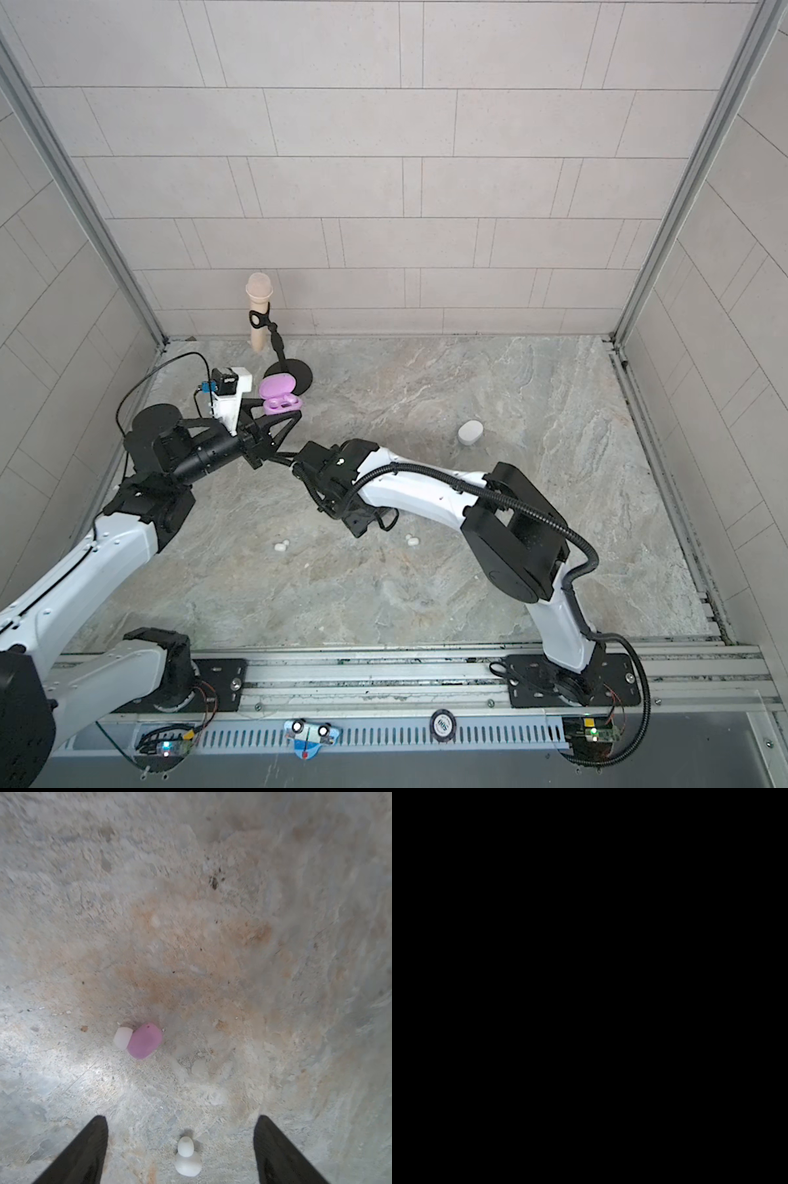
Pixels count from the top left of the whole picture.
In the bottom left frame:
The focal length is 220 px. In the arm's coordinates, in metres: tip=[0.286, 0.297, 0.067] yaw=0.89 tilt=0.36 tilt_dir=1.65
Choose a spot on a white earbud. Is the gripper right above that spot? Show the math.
White earbud: at (188, 1162)
Where the gripper would land: (152, 1067)
Error right in the picture: about 0.025 m
Error up in the picture: about -0.072 m
Picture right, in the arm's axes = (cos(yaw), sin(yaw)) = (cos(0.89), sin(0.89)) = (0.629, 0.777)
Picture up, in the arm's axes = (-sin(yaw), cos(yaw)) = (-0.777, 0.629)
Move = error right * picture right + error up * picture up = 0.025 * (0.629, 0.777) + (-0.072) * (-0.777, 0.629) = (0.072, -0.026) m
Target = tip + move = (0.286, 0.297) + (0.072, -0.026) = (0.358, 0.271) m
Distance to move = sqrt(0.072^2 + (-0.026)^2) = 0.077 m
Lined up (within 0.02 m)? 0.077 >= 0.02, so no
